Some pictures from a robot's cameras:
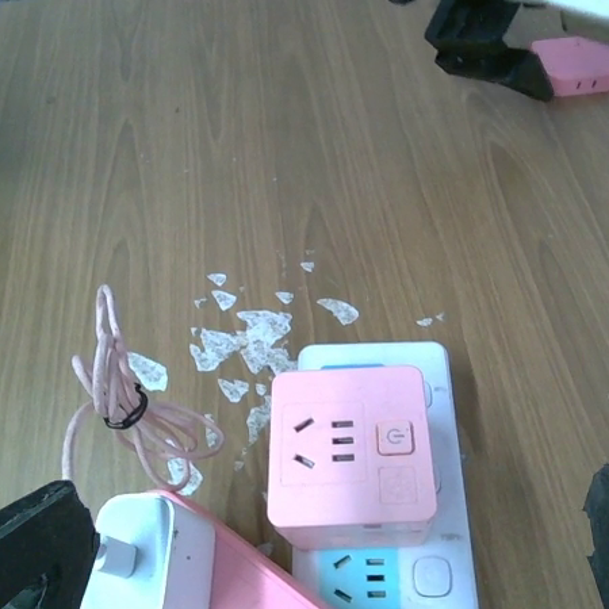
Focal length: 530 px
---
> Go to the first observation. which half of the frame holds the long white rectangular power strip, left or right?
right
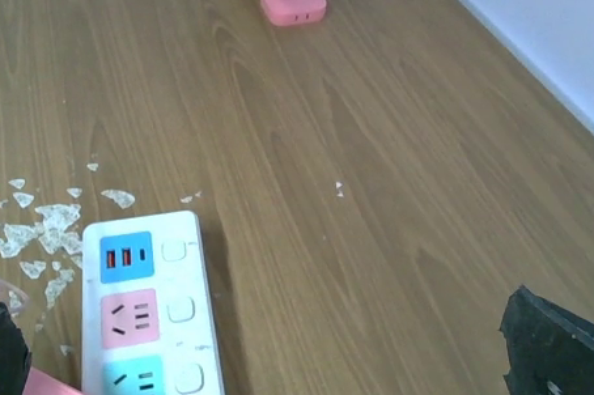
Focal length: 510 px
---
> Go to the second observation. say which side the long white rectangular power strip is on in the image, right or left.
left
